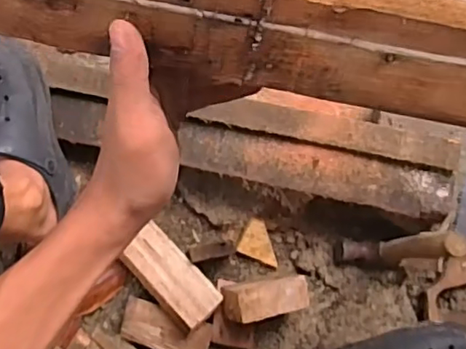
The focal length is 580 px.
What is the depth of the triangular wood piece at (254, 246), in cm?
80.9
